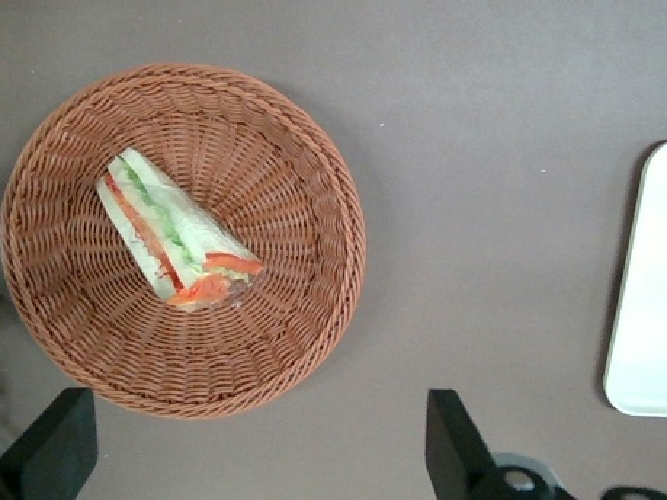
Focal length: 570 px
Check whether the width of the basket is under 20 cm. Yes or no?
no
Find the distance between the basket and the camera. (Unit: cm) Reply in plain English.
Relative to the camera, the basket sits at a depth of 46.7 cm.
